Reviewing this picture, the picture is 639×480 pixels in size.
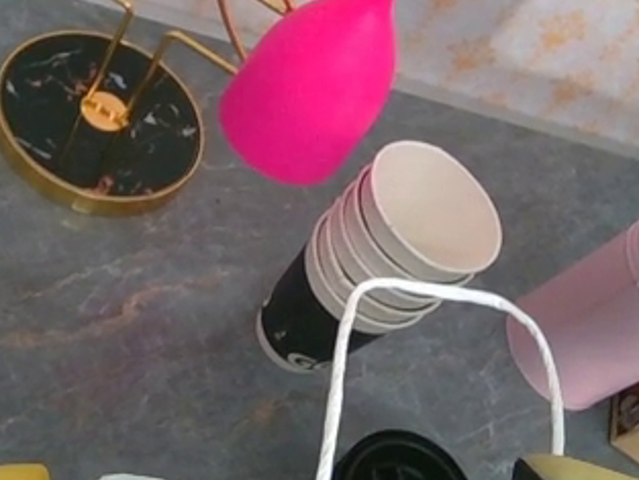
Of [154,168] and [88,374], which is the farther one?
[154,168]

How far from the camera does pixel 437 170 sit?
1.568ft

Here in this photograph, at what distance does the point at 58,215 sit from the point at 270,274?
16.1cm

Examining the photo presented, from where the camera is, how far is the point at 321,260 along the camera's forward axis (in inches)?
19.03

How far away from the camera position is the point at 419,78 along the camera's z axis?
85.2 centimetres

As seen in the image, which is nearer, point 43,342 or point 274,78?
point 274,78

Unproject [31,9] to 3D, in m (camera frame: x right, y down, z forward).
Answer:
(-0.228, -0.183, 0.615)

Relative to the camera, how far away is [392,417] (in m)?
0.593

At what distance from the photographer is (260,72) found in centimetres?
42.6

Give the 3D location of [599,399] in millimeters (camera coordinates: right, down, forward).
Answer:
(229, 130, 680)

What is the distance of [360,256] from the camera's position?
45.4cm

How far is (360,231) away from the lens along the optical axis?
449mm

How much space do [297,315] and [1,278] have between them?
0.188m

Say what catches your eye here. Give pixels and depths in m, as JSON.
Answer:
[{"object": "pink goblet", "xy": [329, 86], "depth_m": 0.412}]

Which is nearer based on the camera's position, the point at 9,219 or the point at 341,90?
the point at 341,90

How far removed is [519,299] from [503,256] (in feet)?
0.158

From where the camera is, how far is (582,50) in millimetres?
854

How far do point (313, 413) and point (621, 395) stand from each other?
303mm
